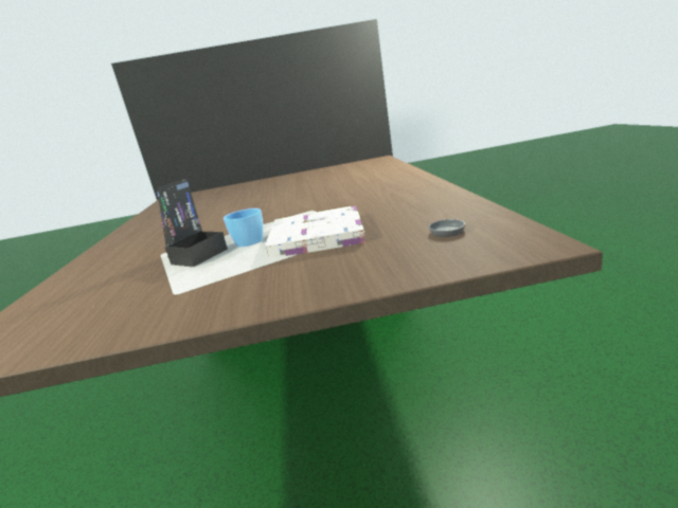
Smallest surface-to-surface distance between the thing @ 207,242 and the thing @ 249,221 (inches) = 0.4
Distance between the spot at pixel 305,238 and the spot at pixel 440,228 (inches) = 9.5
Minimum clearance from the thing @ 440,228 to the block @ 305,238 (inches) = 4.5
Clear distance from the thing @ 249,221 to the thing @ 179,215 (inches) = 2.6
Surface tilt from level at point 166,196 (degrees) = 90
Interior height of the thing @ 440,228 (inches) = 0.4
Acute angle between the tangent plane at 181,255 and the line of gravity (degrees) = 0
